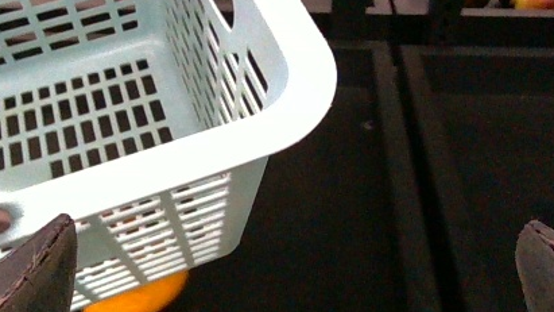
1. distance from fingertips to the basket at column 293, row 91? I need it in cm. No need to be exact.
10
